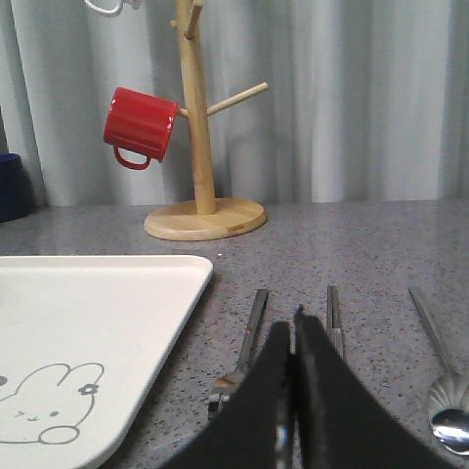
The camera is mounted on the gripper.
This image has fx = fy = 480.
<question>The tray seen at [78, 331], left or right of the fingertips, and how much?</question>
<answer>For the tray: 15.7 centimetres left.</answer>
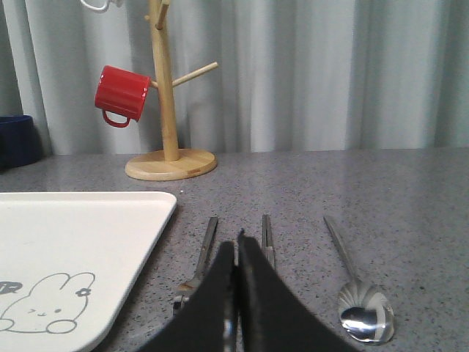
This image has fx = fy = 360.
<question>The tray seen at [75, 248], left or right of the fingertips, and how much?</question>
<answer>For the tray: 15.7 centimetres left.</answer>
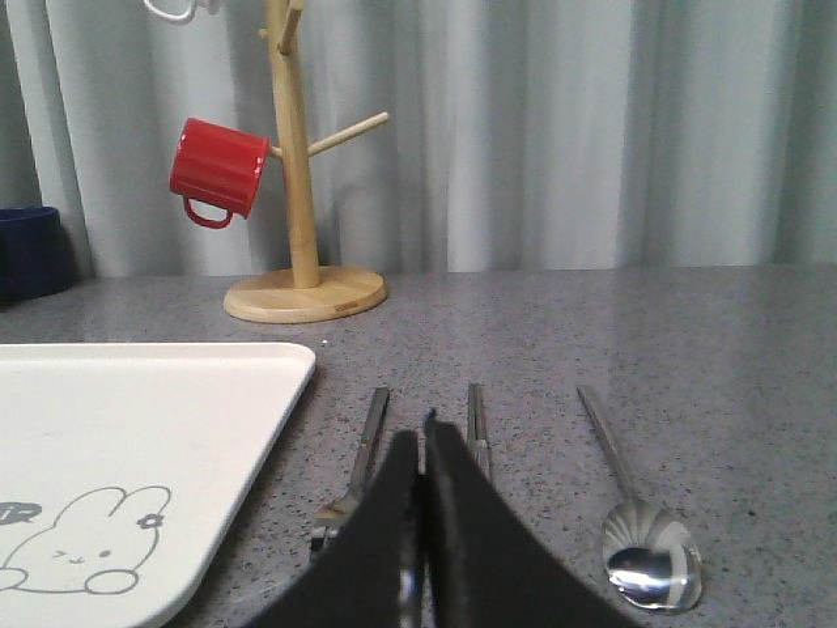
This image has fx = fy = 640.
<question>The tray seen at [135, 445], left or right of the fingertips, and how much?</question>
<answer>For the tray: 15.7 centimetres left.</answer>
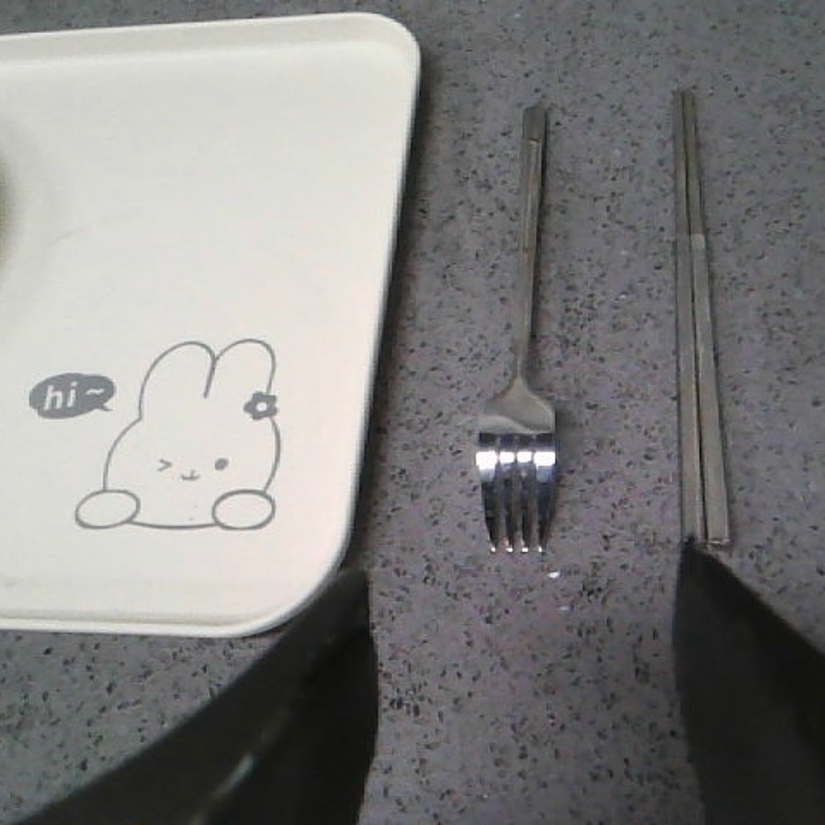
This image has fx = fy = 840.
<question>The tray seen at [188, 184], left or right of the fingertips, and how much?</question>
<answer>For the tray: 13.5 centimetres left.</answer>
